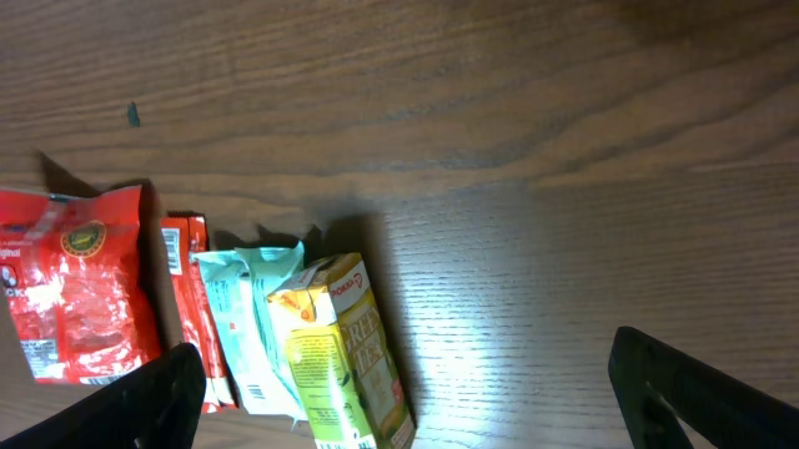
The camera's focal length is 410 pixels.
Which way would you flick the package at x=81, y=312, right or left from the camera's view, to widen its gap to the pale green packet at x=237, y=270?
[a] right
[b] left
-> [b]
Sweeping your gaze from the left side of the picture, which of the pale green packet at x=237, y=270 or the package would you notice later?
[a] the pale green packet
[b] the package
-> [a]
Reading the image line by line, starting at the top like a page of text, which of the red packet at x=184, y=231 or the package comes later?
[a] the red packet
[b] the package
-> [b]
